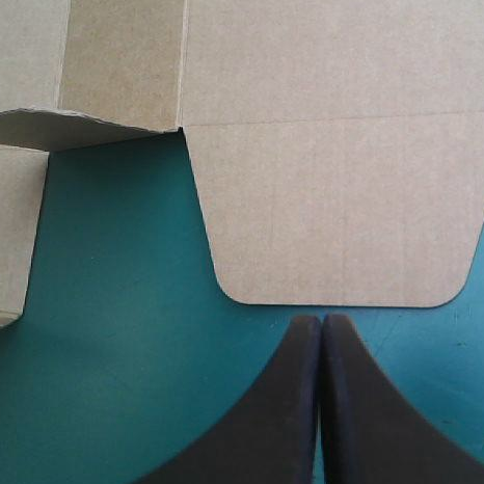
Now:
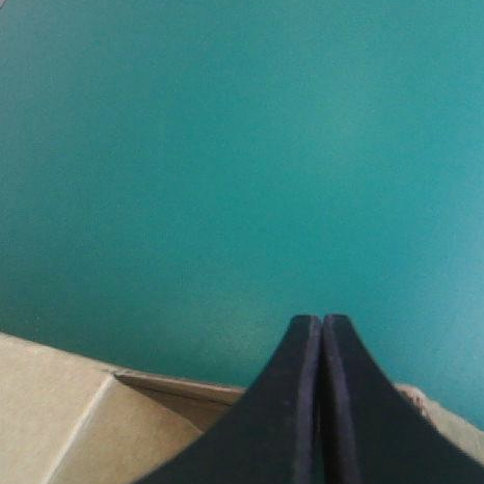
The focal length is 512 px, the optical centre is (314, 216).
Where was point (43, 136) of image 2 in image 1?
out of view
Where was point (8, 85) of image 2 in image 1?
out of view
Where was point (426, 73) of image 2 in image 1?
out of view
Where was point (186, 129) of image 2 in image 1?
out of view
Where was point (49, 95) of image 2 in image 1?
out of view
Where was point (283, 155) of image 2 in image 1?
out of view
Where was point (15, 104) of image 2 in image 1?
out of view
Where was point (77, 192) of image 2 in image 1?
out of view
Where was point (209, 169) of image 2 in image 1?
out of view
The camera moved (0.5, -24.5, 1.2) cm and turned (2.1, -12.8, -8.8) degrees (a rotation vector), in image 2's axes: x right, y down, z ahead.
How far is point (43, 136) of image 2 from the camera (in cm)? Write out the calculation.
Same point in image 1: out of view, so can't triangulate
Depth by eye ≈ 53.1 cm
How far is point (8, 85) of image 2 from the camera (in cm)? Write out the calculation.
Same point in image 1: out of view, so can't triangulate
Depth by eye ≈ 58.8 cm
